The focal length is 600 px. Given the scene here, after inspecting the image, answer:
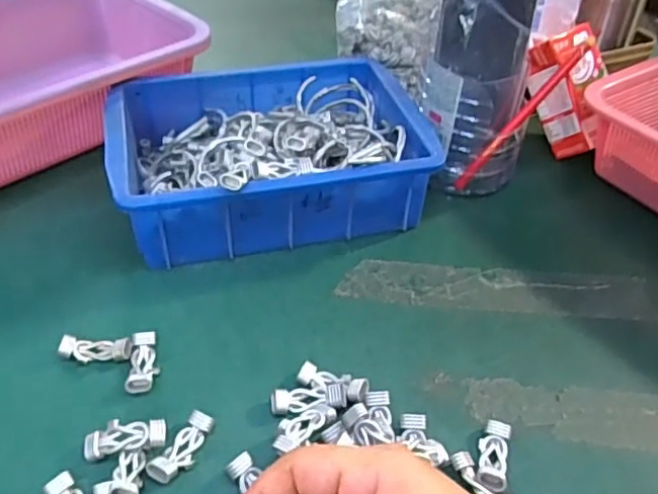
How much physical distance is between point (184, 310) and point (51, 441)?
11.8 centimetres

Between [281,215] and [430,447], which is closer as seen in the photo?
[430,447]

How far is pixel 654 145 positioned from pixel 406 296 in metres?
0.230

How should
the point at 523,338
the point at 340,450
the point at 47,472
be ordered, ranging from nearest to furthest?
the point at 340,450
the point at 47,472
the point at 523,338

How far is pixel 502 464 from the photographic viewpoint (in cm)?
34.0

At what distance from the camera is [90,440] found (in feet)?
1.106

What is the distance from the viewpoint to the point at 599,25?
629 mm

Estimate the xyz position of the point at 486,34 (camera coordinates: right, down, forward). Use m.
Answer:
(0.126, -0.169, 0.481)

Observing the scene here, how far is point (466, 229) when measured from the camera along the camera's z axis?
509 mm

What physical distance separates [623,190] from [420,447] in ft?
1.066

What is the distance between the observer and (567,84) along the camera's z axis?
537 mm

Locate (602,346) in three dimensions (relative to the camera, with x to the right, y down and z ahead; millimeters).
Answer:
(187, 68, 411)

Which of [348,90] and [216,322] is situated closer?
[216,322]

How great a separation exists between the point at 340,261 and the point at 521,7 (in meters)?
0.249

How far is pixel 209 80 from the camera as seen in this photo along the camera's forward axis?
1.745 feet

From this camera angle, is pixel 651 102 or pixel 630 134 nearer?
pixel 630 134

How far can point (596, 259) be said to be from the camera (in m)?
0.484

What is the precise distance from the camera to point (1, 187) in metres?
0.507

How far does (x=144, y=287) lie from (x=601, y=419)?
319 mm

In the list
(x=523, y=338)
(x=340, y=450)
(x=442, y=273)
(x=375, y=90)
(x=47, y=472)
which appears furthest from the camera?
(x=375, y=90)

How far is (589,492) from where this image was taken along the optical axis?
1.107 feet

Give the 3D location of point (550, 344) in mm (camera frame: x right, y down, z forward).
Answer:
(152, 67, 412)

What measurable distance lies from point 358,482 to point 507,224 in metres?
0.343
